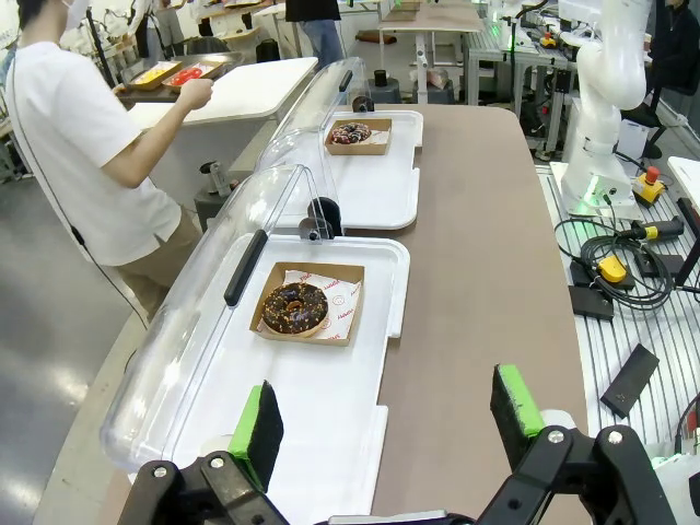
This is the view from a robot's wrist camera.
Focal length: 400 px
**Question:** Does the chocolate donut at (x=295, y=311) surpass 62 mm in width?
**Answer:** yes

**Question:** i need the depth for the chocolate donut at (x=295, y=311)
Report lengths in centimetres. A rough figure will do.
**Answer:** 54

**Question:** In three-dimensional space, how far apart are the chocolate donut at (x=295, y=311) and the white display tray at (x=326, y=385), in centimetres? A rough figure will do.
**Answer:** 12

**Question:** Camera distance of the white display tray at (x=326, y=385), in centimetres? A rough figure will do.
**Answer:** 48

